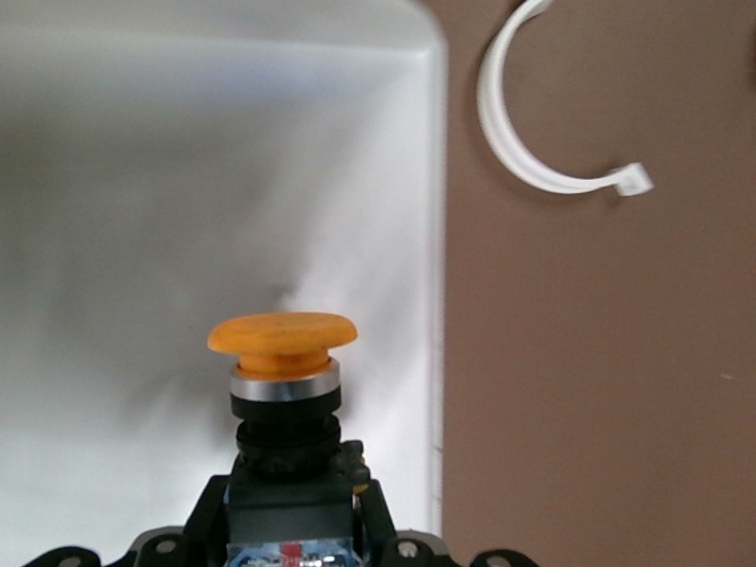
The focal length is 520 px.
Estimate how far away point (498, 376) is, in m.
0.43
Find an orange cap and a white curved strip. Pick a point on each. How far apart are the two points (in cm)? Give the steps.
Orange cap: pixel (281, 346), depth: about 13.6 cm
White curved strip: pixel (630, 180), depth: about 42.9 cm
Offset in the image plane: about 29.1 cm
Depth offset = 42.9 - 13.6 = 29.3 cm
Distance = sqrt(offset in the image plane^2 + depth offset^2) = sqrt(29.1^2 + 29.3^2) = 41.3 cm
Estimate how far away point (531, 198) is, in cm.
42.7
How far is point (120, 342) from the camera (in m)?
0.19
